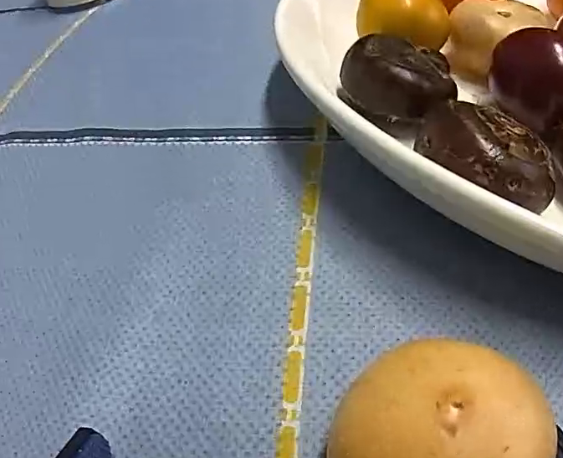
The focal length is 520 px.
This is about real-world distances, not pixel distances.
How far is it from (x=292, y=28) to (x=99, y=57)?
0.125 meters

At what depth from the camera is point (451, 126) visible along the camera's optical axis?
130 mm

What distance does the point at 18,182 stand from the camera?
185 millimetres

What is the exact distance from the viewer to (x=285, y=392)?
0.122 m

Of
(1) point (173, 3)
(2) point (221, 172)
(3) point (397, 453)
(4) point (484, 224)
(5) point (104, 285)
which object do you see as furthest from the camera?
(1) point (173, 3)

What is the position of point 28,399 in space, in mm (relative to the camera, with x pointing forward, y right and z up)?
(123, -70, -44)

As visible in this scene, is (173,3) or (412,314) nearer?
(412,314)

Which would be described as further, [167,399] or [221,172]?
[221,172]

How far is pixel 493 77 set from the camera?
0.542 ft

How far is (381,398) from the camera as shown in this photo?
8.7cm

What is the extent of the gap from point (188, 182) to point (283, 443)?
9.6 cm

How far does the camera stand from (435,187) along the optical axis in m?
0.118

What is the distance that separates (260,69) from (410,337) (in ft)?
0.476

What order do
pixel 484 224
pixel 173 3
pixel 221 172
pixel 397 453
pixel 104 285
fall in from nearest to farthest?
pixel 397 453, pixel 484 224, pixel 104 285, pixel 221 172, pixel 173 3

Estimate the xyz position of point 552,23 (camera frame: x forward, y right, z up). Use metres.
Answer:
(0.187, 0.113, 0.092)

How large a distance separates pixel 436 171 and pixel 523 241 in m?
0.027

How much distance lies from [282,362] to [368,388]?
4.1 cm

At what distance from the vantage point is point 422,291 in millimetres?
140

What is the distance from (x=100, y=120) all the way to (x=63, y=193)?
0.046 m

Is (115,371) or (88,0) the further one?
(88,0)

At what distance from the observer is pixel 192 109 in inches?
8.14

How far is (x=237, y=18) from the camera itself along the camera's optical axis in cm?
26.7

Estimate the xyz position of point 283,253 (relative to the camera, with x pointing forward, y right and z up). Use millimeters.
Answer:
(152, 0, -7)
